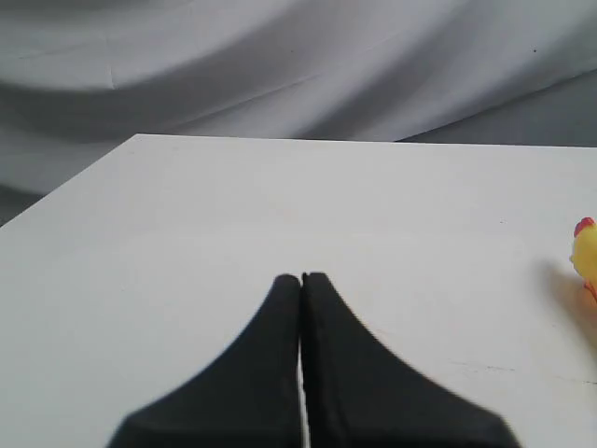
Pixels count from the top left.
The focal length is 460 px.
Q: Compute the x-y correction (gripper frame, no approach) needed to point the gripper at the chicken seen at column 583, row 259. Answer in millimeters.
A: Right 225 millimeters, then down 98 millimeters.
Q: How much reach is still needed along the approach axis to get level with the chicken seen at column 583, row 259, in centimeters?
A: 23 centimeters.
